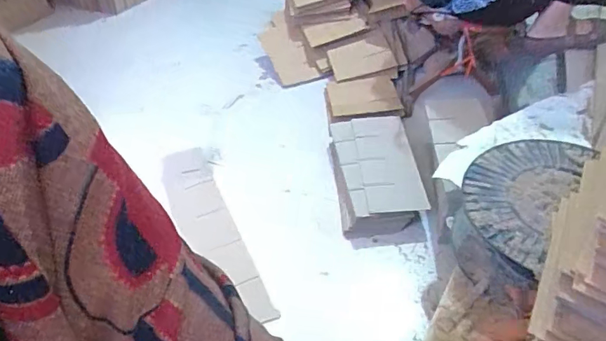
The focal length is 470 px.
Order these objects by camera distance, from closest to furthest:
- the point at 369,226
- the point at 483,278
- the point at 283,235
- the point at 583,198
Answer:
the point at 583,198, the point at 483,278, the point at 369,226, the point at 283,235

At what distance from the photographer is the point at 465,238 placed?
72.5 centimetres

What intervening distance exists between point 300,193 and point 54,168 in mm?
1007

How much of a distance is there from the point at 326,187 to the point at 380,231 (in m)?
0.194

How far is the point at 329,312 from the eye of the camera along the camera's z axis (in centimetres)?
94.7

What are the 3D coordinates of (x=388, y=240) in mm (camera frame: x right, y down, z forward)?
(187, 154, 1035)

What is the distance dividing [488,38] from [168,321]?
1.161 metres

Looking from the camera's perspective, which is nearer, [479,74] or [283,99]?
[479,74]

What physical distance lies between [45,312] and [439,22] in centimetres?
115.0

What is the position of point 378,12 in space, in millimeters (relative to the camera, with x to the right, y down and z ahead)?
(232, -486, 1457)

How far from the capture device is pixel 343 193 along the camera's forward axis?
112.7cm

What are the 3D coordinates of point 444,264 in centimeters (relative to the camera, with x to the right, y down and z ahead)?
(28.7, 19.1, 95.6)

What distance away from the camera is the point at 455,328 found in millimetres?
623

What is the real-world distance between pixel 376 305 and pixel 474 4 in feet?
2.320

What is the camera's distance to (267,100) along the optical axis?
5.090ft

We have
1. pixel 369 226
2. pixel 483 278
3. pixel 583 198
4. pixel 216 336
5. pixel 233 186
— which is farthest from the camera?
pixel 233 186

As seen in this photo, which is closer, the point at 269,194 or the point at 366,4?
the point at 269,194

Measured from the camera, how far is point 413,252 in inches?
39.69

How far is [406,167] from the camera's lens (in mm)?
1122

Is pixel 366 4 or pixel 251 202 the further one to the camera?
pixel 366 4

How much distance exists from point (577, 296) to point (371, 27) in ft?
3.943

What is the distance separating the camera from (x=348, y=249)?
1040mm

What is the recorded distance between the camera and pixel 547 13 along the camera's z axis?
1.120 metres
